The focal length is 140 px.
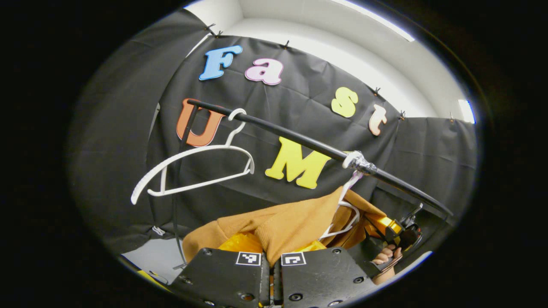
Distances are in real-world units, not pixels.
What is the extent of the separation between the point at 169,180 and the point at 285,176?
749 millimetres

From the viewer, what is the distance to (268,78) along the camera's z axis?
2.113 feet

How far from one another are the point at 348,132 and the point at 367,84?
49.8cm

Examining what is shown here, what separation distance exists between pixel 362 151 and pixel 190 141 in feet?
3.459

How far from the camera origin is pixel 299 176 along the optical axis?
2.618 feet

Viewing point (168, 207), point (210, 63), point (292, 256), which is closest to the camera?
point (292, 256)

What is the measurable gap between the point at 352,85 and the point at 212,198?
1.255 m

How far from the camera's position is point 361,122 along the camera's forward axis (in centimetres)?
76.3

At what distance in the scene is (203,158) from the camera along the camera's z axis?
2.261 ft

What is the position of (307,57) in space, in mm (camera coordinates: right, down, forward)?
(224, -731, 624)

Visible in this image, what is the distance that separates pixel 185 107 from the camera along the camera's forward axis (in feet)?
2.030

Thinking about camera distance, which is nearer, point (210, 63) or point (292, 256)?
point (292, 256)

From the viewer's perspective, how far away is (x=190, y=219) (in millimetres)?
763

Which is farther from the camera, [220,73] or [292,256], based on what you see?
[220,73]

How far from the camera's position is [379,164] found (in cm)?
71.0

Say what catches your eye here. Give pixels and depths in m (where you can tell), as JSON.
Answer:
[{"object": "brown garment", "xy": [295, 216]}, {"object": "black rail", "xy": [299, 139], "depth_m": 0.201}, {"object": "white hanger", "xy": [343, 196]}]

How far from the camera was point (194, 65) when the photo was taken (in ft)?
1.821

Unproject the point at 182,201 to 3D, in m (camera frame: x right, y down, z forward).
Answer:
(-0.593, 0.323, 0.724)
